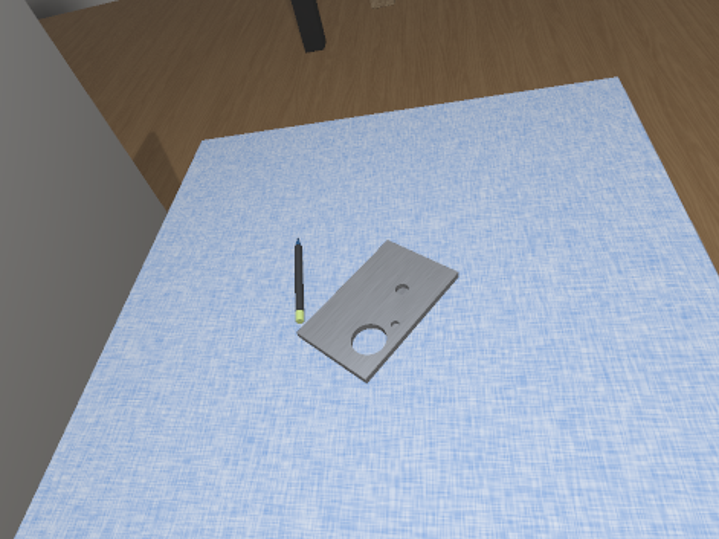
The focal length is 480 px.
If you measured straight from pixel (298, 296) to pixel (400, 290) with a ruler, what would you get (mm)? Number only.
119
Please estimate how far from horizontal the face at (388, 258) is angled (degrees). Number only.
0
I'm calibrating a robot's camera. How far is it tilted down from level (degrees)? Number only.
47
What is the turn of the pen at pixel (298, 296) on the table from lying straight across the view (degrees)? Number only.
84
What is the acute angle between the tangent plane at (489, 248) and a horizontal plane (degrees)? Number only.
0
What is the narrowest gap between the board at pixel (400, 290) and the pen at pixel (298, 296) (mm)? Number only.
7
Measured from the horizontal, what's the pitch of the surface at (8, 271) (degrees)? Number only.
90
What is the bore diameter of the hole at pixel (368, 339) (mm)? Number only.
38
